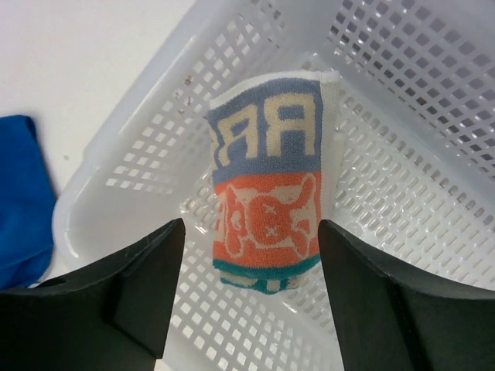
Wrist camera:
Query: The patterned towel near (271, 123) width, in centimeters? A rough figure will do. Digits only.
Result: 8
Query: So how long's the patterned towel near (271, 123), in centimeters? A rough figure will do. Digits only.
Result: 15
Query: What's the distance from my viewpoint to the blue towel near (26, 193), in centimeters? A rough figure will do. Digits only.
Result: 29
